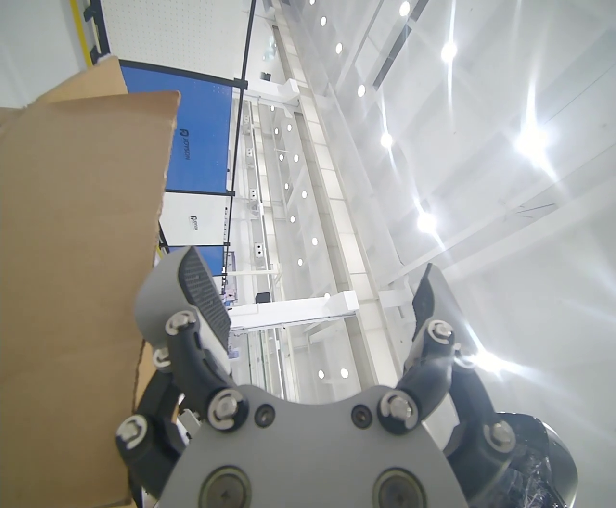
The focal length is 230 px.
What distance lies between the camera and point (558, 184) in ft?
10.165

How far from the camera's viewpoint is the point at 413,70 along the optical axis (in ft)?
16.633

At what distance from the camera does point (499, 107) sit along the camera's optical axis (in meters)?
3.652

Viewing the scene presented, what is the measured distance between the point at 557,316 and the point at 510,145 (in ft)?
9.129

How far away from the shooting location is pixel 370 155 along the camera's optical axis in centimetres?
657.9

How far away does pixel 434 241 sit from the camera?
5.121 meters

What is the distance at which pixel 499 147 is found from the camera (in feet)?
12.312

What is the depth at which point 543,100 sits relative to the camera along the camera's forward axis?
307.7cm

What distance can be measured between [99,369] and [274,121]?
10.989 meters

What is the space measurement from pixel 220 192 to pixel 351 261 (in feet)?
15.103

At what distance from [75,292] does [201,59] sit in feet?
7.763

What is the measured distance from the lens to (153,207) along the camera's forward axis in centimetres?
11.6

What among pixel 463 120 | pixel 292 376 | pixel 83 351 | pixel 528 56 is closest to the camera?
pixel 83 351

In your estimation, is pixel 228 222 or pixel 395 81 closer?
pixel 228 222

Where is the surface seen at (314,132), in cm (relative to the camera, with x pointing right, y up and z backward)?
(-0.1, 409.6, -767.5)

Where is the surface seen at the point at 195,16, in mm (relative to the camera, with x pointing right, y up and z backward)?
(-840, 1657, -1473)

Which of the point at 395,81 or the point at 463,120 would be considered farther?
the point at 395,81

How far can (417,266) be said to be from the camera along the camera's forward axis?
18.922 feet

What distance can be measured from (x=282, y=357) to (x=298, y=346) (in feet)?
2.304

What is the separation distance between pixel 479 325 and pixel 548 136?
329.8cm

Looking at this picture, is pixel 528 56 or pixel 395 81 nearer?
pixel 528 56

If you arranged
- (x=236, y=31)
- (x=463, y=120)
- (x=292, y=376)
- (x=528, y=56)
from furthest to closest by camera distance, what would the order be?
(x=292, y=376)
(x=463, y=120)
(x=528, y=56)
(x=236, y=31)

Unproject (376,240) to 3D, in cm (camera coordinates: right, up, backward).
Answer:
(175.8, 36.4, -661.1)
